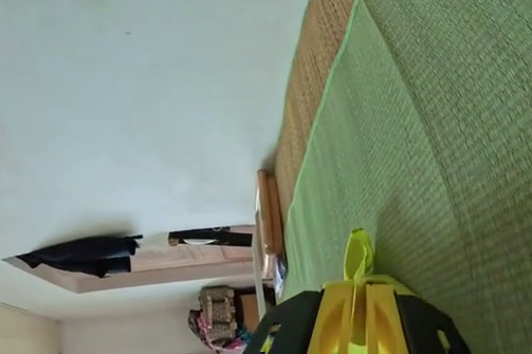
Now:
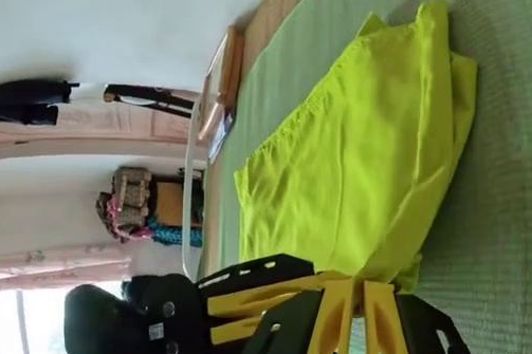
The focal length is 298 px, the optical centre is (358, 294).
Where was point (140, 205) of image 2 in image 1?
[228, 320]
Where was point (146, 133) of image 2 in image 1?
[220, 258]
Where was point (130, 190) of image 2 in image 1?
[216, 308]
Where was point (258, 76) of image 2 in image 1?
[293, 231]
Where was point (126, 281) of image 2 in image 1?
out of view
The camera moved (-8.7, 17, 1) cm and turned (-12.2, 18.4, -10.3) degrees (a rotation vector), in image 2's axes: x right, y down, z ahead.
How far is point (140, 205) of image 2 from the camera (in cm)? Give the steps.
Match in image 1: (228, 320)
Lens distortion: too large to triangulate
Depth ≈ 173.9 cm
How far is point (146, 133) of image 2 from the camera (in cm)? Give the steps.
Match in image 1: (220, 258)
Lens distortion: too large to triangulate
Depth ≈ 140.5 cm
